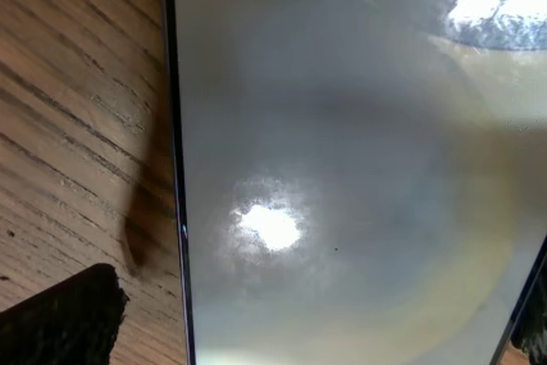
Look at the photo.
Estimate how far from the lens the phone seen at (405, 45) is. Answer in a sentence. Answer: The distance between the camera and the phone comes out to 7.3 cm.
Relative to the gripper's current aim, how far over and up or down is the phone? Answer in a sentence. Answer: Pointing the fingers straight at the phone calls for a shift of 1.5 cm right and 5.5 cm up.
